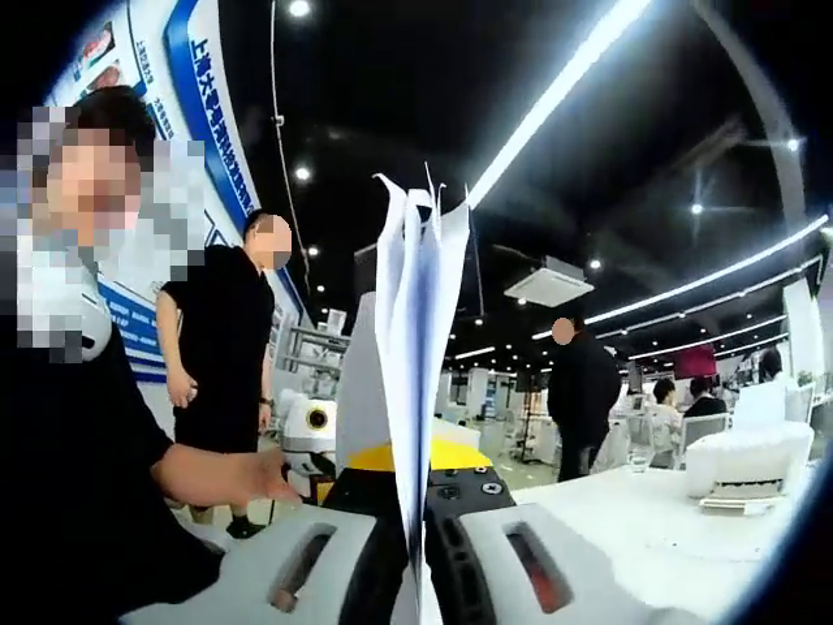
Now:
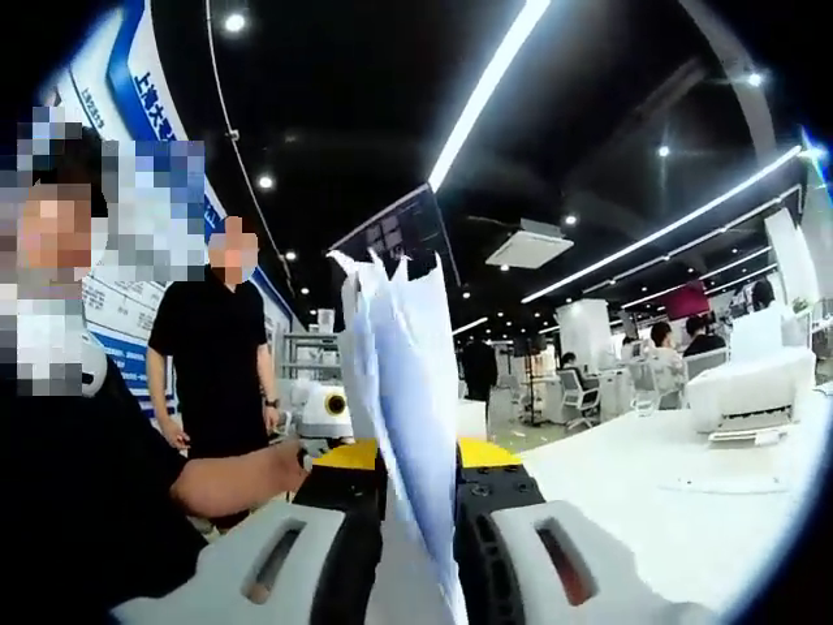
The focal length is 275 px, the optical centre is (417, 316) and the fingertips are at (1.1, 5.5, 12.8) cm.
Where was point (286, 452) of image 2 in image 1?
[270, 459]
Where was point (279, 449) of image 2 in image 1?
[262, 456]
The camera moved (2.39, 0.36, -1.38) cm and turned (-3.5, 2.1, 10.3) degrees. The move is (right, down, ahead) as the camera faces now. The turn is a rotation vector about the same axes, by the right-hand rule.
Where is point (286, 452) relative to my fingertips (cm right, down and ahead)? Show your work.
Same point in image 1: (270, 459)
Lens distortion: too large to triangulate
Depth by eye ≈ 26.9 cm
Right of the camera ≈ -15.3 cm
Down from the camera ≈ 16.0 cm
From the fingertips = (right, down, depth) - fingertips = (-15.3, 16.0, 26.9) - (1.1, 5.5, 12.8) = (-16.4, 10.5, 14.1) cm
Between the fingers? no
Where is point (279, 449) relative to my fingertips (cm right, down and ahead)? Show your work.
Same point in image 1: (262, 456)
Lens distortion: too large to triangulate
Depth by eye ≈ 27.5 cm
Right of the camera ≈ -16.7 cm
Down from the camera ≈ 16.2 cm
From the fingertips = (right, down, depth) - fingertips = (-16.7, 16.2, 27.5) - (1.1, 5.5, 12.8) = (-17.8, 10.7, 14.7) cm
Between the fingers? no
